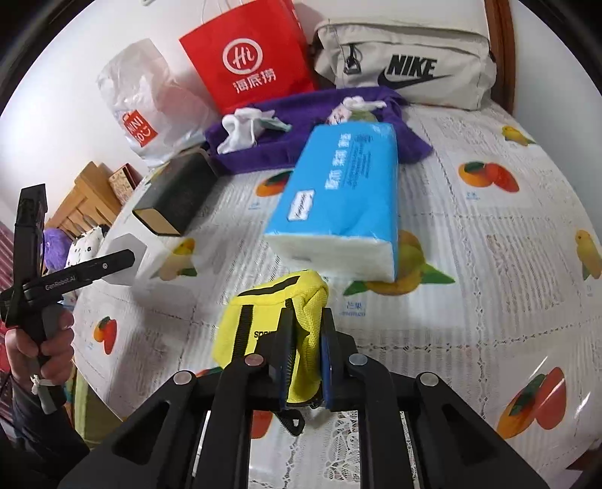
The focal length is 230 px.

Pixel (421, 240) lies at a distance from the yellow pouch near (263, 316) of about 145 mm.
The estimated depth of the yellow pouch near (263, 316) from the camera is 117 mm.
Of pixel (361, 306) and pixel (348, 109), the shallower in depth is pixel (361, 306).
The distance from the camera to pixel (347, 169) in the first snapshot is 167 mm.
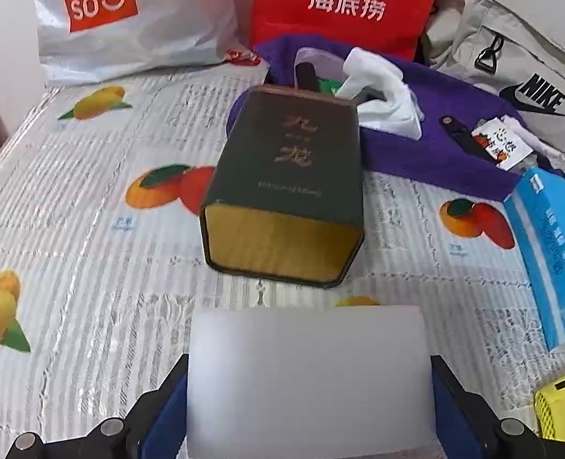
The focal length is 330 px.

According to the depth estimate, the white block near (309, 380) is 94 mm from the camera.
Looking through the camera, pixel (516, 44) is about 328 mm away.
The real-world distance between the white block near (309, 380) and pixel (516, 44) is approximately 505 mm.
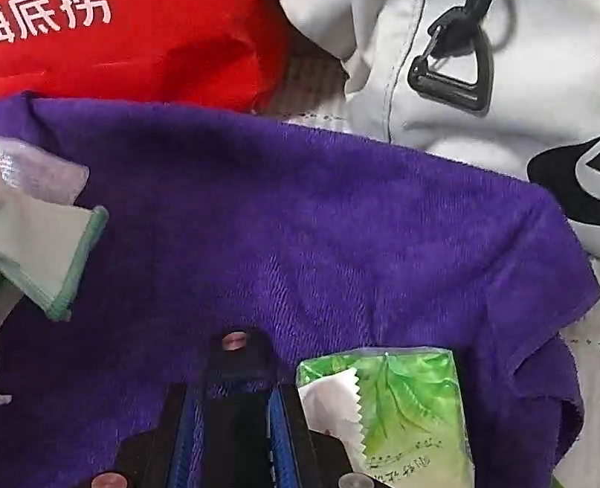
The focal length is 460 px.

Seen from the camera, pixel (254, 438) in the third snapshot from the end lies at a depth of 129 mm.
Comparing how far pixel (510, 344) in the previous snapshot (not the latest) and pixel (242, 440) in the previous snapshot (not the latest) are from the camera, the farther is pixel (510, 344) in the previous snapshot (not the latest).
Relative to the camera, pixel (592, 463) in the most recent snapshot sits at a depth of 146 mm.
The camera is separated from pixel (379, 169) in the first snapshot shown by 159 mm.
